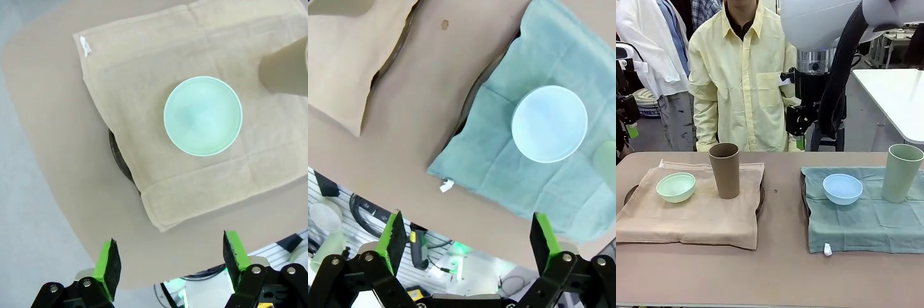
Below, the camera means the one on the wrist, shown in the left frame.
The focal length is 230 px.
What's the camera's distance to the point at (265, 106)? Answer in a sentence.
The camera's distance to the point at (265, 106) comes out to 386mm.

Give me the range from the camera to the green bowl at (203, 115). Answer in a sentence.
Relative to the camera, the green bowl at (203, 115) sits at a depth of 357mm.

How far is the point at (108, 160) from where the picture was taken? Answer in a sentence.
The photo places the point at (108, 160) at a depth of 399mm.

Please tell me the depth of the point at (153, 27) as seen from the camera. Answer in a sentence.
The point at (153, 27) sits 346mm from the camera.

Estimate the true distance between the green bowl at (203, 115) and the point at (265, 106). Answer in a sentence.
The distance of the green bowl at (203, 115) from the point at (265, 106) is about 131mm.

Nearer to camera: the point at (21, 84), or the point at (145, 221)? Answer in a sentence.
Looking at the point at (21, 84) and the point at (145, 221), what sits nearer the lens is the point at (21, 84).

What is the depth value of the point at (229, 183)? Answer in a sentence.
The distance between the lens and the point at (229, 183) is 418mm.

